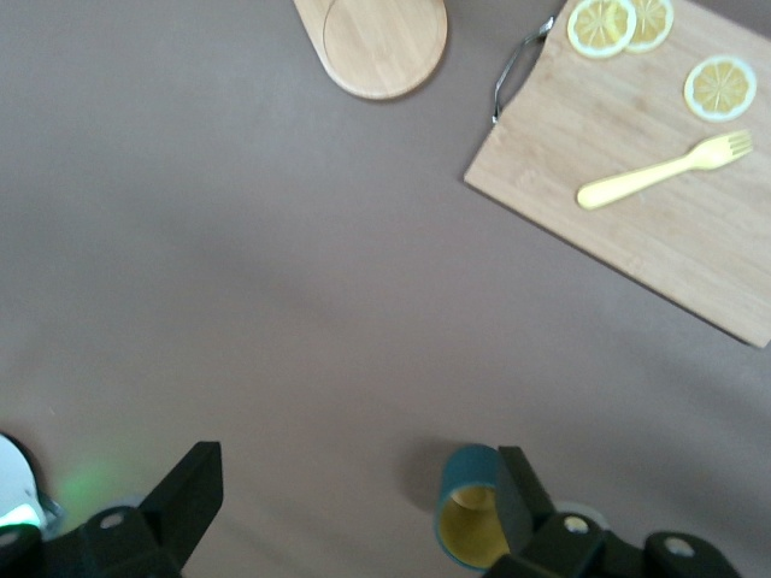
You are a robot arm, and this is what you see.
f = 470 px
The cup at pixel column 471, row 520 is located 359 millimetres from the end effector's fingertips.
